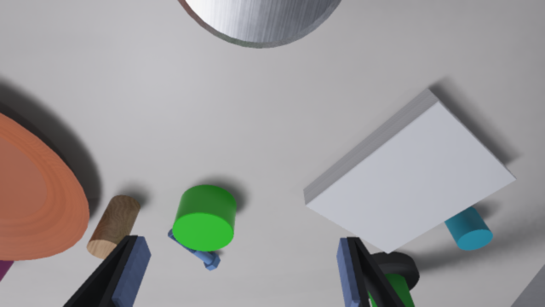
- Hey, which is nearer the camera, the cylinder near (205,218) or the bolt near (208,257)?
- Going with the cylinder.
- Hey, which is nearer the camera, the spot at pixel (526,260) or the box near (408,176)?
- Going with the box near (408,176).
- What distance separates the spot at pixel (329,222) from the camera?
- It's roughly 37.3 cm from the lens.
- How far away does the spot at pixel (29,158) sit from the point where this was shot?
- Approximately 29.9 cm.
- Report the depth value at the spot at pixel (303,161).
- It's about 31.5 cm away.
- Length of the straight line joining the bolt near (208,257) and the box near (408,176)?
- It's about 25.2 cm.
